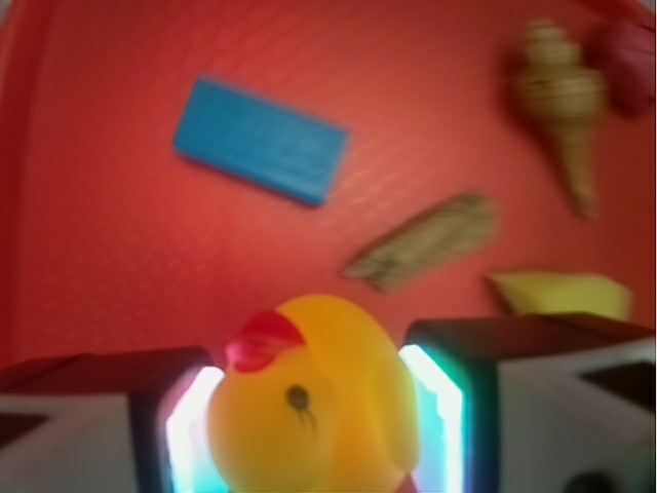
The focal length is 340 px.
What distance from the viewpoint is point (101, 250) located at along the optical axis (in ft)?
0.441

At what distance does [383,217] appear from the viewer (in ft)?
0.455

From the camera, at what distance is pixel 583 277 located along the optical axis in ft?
0.388

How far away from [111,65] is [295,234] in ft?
0.326

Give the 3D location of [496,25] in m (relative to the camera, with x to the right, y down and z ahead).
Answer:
(0.078, -0.096, 0.134)

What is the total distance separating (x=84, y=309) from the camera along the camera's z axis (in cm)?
13.6

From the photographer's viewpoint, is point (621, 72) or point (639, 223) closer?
point (621, 72)

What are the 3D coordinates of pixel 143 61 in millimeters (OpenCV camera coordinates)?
(-66, -75, 127)

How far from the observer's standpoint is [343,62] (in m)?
0.132

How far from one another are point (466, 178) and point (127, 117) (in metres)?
0.139

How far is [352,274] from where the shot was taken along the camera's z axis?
13.1 centimetres

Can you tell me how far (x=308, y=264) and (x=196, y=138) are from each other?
6.3 centimetres

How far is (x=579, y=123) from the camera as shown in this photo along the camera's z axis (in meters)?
0.121

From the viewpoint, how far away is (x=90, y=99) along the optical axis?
0.128 meters

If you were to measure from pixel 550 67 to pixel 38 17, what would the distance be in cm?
20.2

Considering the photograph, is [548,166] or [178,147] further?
[548,166]

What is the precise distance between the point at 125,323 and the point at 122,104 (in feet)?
0.288

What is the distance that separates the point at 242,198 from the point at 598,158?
0.522 ft

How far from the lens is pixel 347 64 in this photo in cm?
13.2

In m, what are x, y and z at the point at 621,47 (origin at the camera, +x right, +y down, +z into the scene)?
(0.123, -0.081, 0.115)
